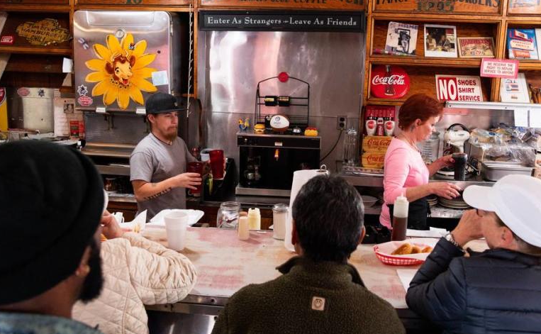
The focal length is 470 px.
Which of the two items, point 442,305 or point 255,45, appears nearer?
point 442,305

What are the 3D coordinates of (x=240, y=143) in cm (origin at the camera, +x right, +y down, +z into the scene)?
(-28, -22, 441)

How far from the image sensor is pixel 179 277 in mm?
1860

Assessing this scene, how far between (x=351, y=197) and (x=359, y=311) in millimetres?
342

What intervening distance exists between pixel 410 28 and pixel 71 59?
3577mm

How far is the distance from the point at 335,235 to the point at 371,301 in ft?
0.69

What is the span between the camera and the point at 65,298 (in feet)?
2.65

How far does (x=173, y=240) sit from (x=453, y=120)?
12.2ft

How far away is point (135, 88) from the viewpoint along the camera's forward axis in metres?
4.62

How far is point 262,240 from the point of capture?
250 cm

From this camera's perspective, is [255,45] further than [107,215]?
Yes

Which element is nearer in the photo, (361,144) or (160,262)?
(160,262)

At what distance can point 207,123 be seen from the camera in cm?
524

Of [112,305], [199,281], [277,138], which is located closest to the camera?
[112,305]

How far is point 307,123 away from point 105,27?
2.24 meters

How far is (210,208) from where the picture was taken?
4.60 metres

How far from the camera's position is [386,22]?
15.6 ft

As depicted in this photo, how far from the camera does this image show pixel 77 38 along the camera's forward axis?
4612mm

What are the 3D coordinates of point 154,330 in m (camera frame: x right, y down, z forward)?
(-0.56, 0.79, 2.32)

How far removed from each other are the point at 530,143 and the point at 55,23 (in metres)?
5.14

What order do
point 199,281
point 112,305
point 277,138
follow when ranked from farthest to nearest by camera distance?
point 277,138, point 199,281, point 112,305

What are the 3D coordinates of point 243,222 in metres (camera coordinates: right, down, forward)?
(-0.14, 0.29, 2.48)

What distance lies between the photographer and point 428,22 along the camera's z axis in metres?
4.72
